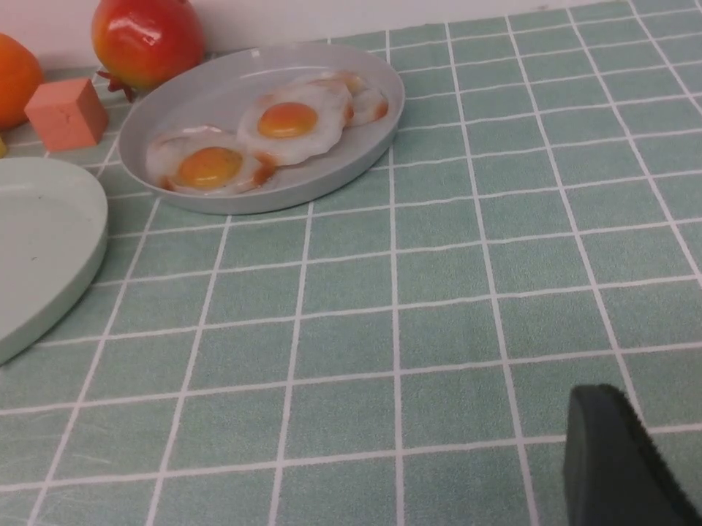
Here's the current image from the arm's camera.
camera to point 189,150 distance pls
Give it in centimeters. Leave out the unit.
43.7
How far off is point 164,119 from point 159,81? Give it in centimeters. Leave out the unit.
4.2
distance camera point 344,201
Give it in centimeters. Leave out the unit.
38.8
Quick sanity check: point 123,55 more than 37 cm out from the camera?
yes
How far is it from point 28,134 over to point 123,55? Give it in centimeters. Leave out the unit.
9.5
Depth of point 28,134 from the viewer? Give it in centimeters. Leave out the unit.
51.2
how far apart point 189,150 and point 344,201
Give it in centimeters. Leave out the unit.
11.6
